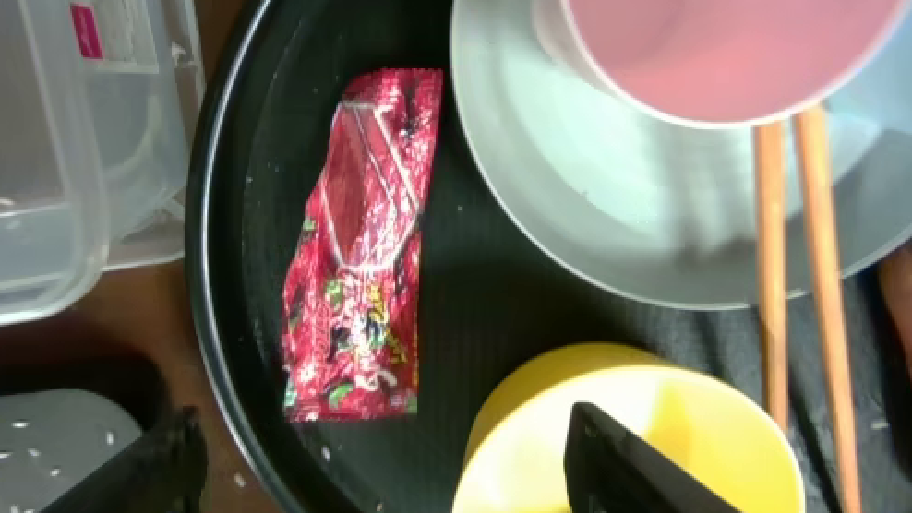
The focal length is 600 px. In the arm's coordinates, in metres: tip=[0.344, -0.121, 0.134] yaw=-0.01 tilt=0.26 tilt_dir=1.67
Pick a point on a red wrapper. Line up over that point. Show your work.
Red wrapper: pixel (349, 288)
Where the gripper would land: (398, 249)
Gap right in the image ~ -0.017 m
Gap up in the image ~ -0.015 m
Image right, in the arm's axes = (cos(yaw), sin(yaw)) = (cos(-0.01), sin(-0.01)) = (1.000, -0.010)
Image up, in the arm's axes = (-sin(yaw), cos(yaw)) = (0.010, 1.000)
Move = gap right * image right + gap up * image up = -0.017 * (1.000, -0.010) + (-0.015) * (0.010, 1.000) = (-0.017, -0.015) m
New position = tip + move = (0.344, -0.121) + (-0.017, -0.015) = (0.327, -0.136) m
Length of the move = sqrt((-0.017)**2 + (-0.015)**2) = 0.023 m
Lined up before the move (within 0.02 m)? 0.023 >= 0.02, so no
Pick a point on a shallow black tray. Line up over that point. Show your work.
Shallow black tray: pixel (346, 17)
Where the gripper would land: (398, 249)
Gap right in the image ~ -0.020 m
Gap up in the image ~ 0.083 m
Image right, in the arm's axes = (cos(yaw), sin(yaw)) = (cos(-0.01), sin(-0.01)) = (1.000, -0.010)
Image up, in the arm's axes = (-sin(yaw), cos(yaw)) = (0.010, 1.000)
Move = gap right * image right + gap up * image up = -0.020 * (1.000, -0.010) + 0.083 * (0.010, 1.000) = (-0.019, 0.083) m
New position = tip + move = (0.344, -0.121) + (-0.019, 0.083) = (0.325, -0.038) m
Length of the move = sqrt((-0.019)**2 + 0.083**2) = 0.085 m
Lined up before the move (within 0.02 m)? 0.085 >= 0.02, so no
